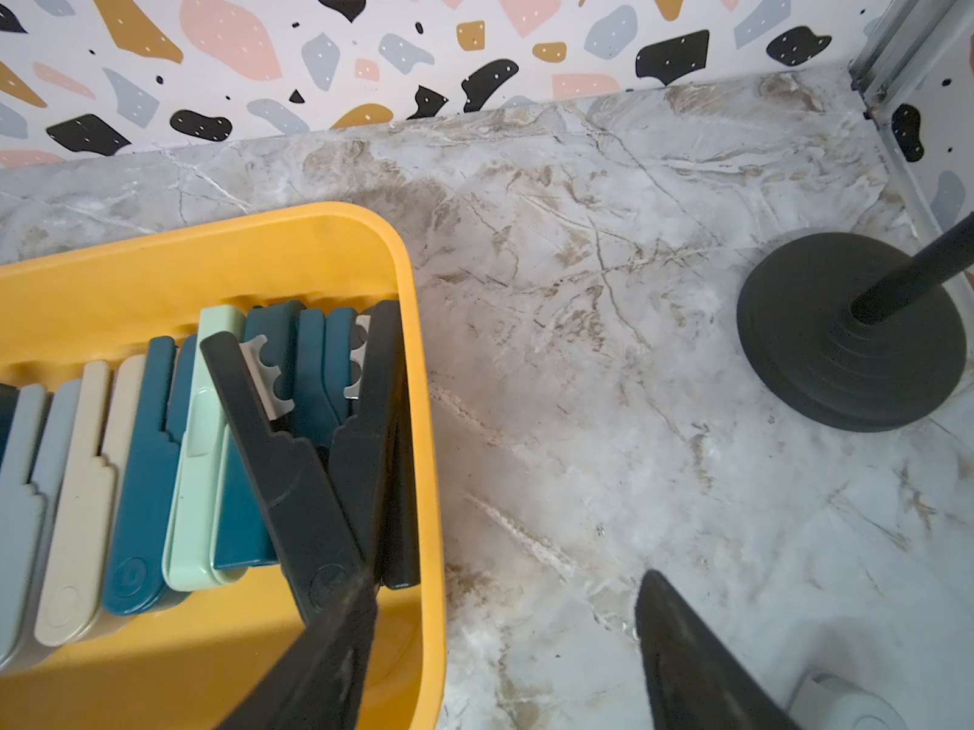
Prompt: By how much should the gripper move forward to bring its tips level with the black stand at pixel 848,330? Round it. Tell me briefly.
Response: 15 centimeters forward.

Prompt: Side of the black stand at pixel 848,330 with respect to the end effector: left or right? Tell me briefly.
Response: Right, that's it.

